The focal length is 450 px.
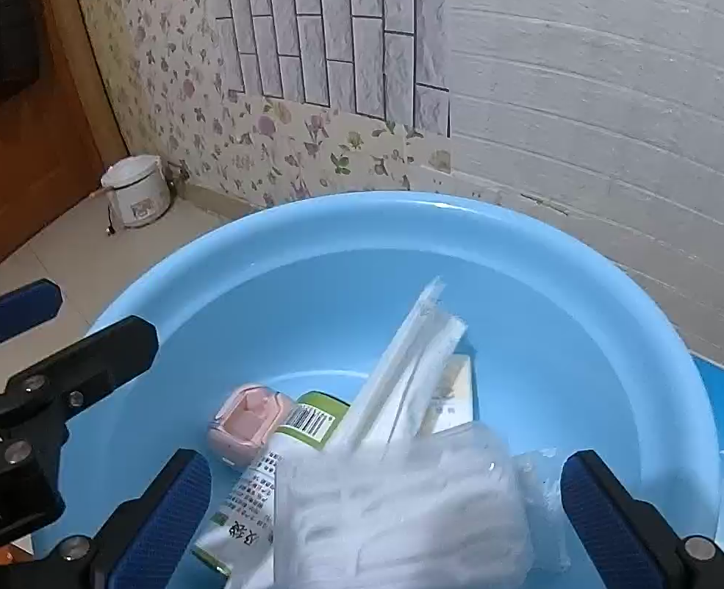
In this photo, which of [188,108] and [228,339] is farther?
[188,108]

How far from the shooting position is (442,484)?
0.136 metres

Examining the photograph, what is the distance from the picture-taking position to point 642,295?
0.164 meters

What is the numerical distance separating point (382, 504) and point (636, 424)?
102 millimetres

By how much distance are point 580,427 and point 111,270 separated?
1552 mm

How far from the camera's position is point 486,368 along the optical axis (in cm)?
23.5

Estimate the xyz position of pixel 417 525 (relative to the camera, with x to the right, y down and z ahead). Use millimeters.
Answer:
(17, 72, 127)

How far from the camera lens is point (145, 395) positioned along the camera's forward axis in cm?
19.1

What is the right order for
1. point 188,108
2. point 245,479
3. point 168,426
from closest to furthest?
point 245,479 → point 168,426 → point 188,108

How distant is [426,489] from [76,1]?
2.169 m

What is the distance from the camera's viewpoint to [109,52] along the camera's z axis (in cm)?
141.8

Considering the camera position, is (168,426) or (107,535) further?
(168,426)

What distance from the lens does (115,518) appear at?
0.074 metres

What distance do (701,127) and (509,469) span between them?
0.610 metres

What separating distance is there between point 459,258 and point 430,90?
0.622 m

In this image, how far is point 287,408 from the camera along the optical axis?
222 mm

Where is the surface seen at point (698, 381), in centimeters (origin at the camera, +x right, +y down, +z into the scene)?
(12.2, 3.0, 12.7)

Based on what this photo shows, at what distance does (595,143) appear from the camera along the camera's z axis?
1.969ft

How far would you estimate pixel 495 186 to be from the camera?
782 mm

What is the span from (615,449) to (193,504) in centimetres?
15.6

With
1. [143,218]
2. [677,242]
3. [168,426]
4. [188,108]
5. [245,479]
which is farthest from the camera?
[143,218]

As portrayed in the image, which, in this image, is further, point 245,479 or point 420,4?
point 420,4

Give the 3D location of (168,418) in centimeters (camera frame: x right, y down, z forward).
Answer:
(-9.7, 6.0, 20.2)
